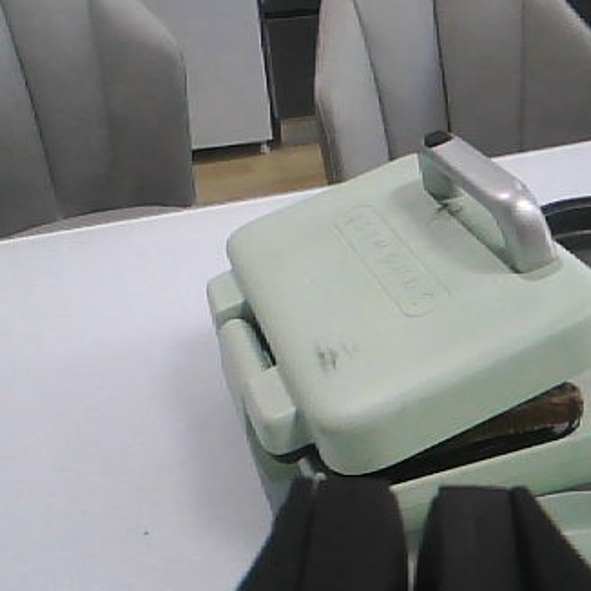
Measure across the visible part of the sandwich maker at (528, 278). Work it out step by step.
True size ≈ 17.4 cm
Edge pixels: (497, 165), (586, 481)
Size in the image = √((586 - 497)² + (481 - 165)²) = 328 px
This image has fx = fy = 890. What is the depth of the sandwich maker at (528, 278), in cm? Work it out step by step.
Depth = focal length · true size / size in the image = 890 · 17.4 / 328 = 47.2 cm
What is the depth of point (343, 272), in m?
0.505
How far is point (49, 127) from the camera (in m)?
1.621
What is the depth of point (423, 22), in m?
1.415
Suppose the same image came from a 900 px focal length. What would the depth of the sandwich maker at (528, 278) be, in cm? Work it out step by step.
Depth = focal length · true size / size in the image = 900 · 17.4 / 328 = 47.7 cm
